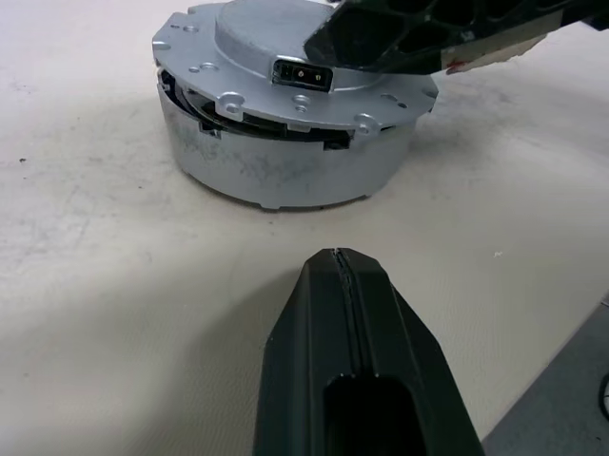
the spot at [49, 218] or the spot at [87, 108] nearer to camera The spot at [49, 218]
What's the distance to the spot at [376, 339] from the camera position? 6.1 centimeters
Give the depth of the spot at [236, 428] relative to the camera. 7.5 centimeters
